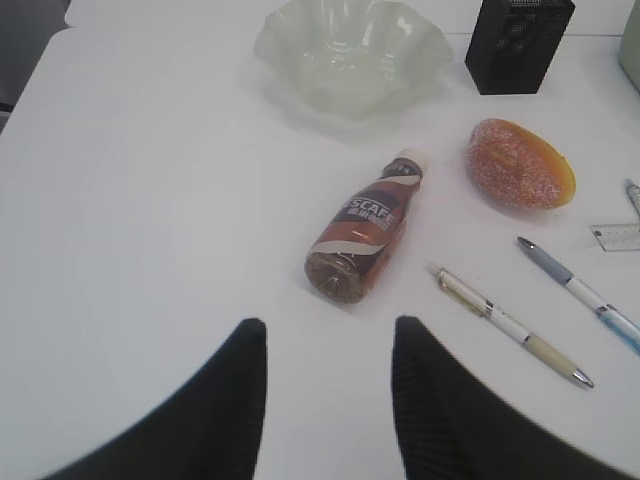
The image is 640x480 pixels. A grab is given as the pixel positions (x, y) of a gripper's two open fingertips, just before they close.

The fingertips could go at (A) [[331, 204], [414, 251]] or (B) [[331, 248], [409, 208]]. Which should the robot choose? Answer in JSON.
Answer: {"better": "A", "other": "too_narrow"}

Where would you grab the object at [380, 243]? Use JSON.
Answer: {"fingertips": [[344, 199], [417, 233]]}

